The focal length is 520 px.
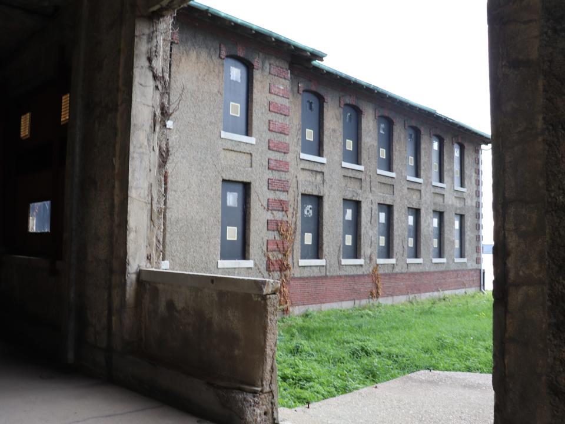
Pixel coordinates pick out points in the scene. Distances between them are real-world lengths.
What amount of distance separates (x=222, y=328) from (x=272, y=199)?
385 inches

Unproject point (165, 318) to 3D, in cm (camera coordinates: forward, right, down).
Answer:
(535, -119, 109)

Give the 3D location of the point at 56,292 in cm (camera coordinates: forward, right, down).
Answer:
(698, -301, 107)

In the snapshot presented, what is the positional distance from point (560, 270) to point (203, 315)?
324 centimetres

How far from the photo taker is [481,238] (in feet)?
82.8

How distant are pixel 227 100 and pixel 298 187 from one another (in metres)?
3.46

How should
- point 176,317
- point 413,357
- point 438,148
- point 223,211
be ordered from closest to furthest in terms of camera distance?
point 176,317, point 413,357, point 223,211, point 438,148

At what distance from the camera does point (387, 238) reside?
63.5ft

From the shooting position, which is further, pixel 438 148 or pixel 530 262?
pixel 438 148

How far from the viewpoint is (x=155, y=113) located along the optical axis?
6.07m

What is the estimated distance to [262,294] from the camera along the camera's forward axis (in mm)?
4305

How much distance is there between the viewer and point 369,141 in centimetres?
1841

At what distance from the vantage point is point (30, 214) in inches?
332

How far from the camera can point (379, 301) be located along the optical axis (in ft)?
60.4

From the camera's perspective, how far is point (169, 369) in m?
5.03

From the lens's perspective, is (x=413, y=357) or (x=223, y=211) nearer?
(x=413, y=357)

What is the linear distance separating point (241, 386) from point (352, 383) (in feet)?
12.5

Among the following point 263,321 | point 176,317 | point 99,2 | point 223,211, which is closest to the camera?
point 263,321

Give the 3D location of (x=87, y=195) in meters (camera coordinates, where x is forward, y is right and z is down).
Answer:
(6.39, -2.38, -0.20)

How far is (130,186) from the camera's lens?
574 centimetres

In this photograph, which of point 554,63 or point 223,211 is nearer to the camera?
point 554,63

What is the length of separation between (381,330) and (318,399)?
612cm

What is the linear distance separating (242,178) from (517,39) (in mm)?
11141
